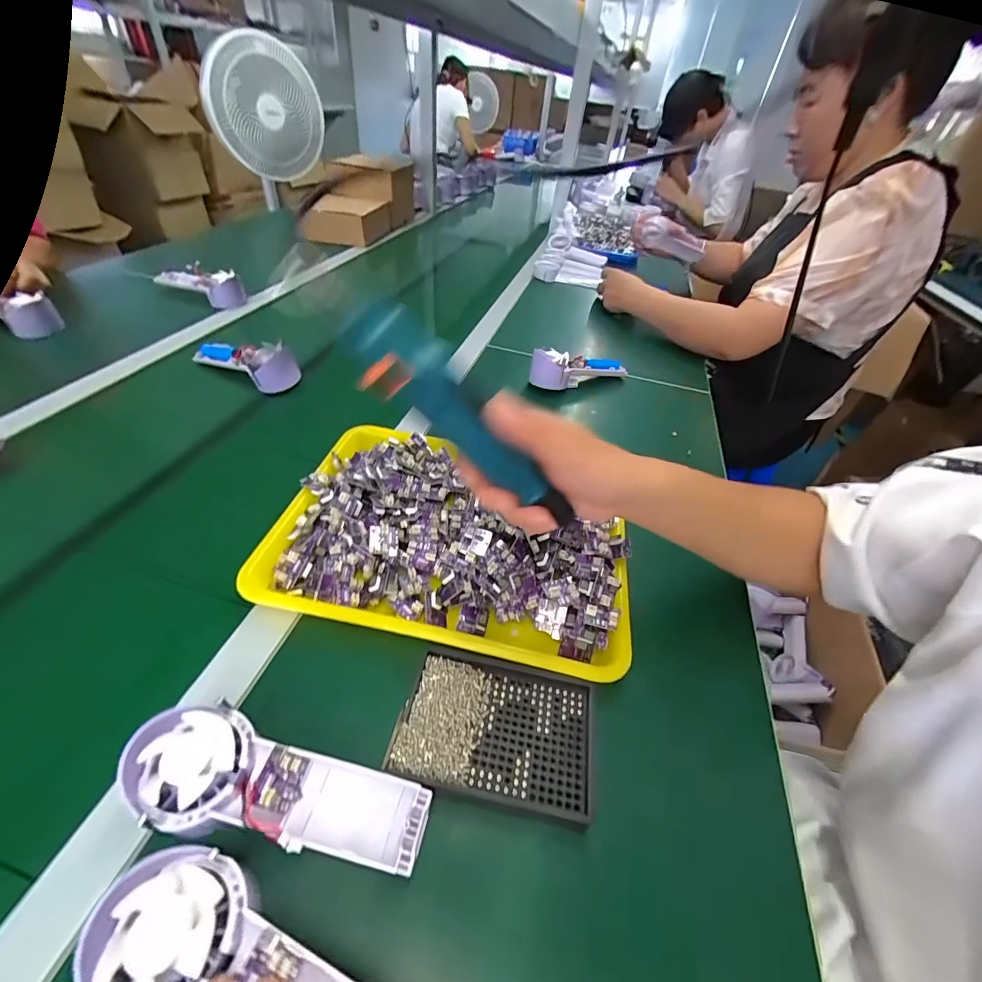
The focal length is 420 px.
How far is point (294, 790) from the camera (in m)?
0.235
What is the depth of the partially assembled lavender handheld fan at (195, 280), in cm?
80.3
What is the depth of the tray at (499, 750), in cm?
30.2
